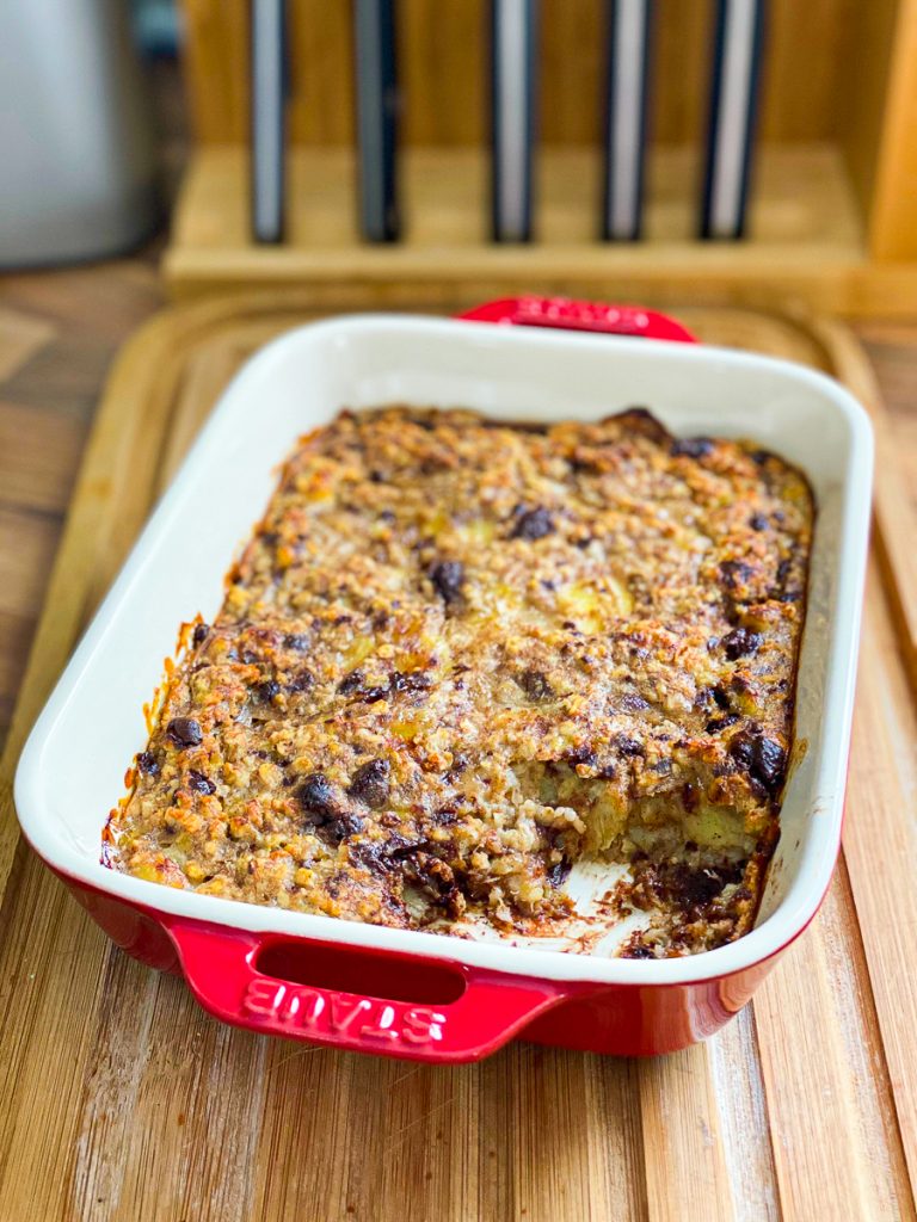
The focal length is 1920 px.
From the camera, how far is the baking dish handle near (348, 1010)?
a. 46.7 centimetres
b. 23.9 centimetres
a
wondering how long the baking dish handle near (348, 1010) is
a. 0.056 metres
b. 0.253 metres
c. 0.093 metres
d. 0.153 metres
c
